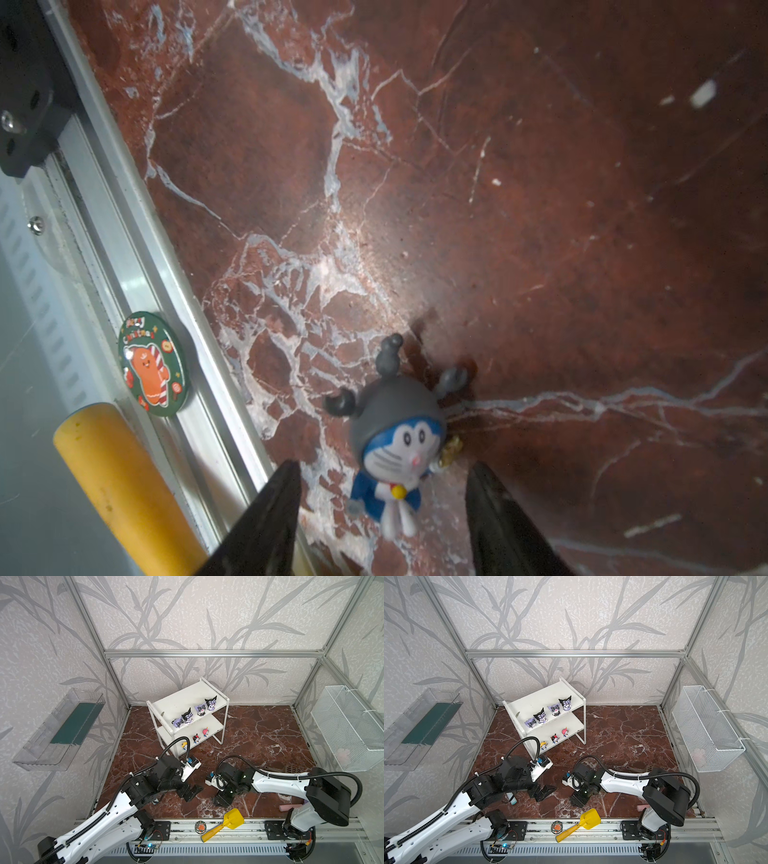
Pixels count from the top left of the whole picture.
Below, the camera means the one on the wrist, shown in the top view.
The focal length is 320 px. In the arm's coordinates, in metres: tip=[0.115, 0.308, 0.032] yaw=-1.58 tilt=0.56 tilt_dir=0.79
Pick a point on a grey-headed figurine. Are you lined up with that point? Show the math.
Grey-headed figurine: pixel (398, 444)
Spot straight below the gripper: (375, 475)
Error right in the image ≈ 0.008 m
Error up in the image ≈ 0.012 m
Image right, in the arm's axes = (cos(yaw), sin(yaw)) = (cos(-1.58), sin(-1.58)) = (-0.009, -1.000)
Image up, in the arm's axes = (-sin(yaw), cos(yaw)) = (1.000, -0.009)
Move = error right × image right + error up × image up = 0.008 × (-0.009, -1.000) + 0.012 × (1.000, -0.009) = (0.012, -0.008) m
Goal = tip + move = (0.115, 0.308) + (0.012, -0.008) = (0.127, 0.300) m
Length of the move = √(0.012² + (-0.008)²) = 0.014 m
Lined up (within 0.02 m)? 0.014 < 0.02, so yes
